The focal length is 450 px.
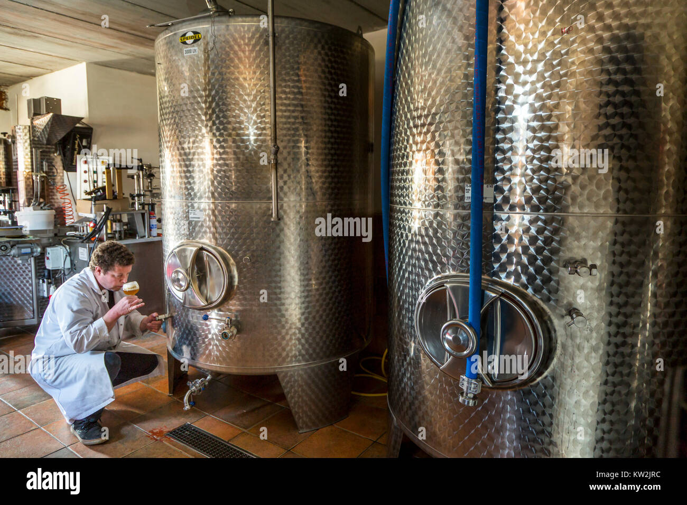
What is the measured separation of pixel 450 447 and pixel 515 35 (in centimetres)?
168

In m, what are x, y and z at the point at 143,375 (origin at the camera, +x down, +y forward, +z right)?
(0.94, 3.44, -1.52)

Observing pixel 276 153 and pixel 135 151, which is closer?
pixel 276 153

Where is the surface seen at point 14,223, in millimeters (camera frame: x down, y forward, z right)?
(-416, 6543, -4758)

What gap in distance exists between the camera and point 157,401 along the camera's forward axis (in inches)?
139

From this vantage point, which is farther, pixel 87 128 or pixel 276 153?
pixel 87 128

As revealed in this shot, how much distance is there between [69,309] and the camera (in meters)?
2.95

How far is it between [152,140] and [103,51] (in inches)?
59.2

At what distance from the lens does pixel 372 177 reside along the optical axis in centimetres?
356

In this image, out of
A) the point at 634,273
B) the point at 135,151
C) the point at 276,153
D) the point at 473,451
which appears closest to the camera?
the point at 634,273

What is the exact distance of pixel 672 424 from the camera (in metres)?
1.67

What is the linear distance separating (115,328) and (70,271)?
246cm

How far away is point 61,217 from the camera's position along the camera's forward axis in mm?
6316

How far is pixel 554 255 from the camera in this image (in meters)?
1.66

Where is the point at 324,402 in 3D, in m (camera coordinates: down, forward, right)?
(1.07, 3.21, -0.13)

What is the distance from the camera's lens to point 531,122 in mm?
1652

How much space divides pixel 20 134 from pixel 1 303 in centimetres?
278

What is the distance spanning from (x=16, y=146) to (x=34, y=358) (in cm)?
532

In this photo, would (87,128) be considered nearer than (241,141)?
No

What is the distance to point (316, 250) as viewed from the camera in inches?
121

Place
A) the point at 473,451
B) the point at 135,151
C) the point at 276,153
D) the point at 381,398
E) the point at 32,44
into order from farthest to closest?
the point at 135,151 > the point at 32,44 > the point at 381,398 > the point at 276,153 > the point at 473,451

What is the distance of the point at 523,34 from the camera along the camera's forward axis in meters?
1.64

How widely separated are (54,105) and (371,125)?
16.4 ft
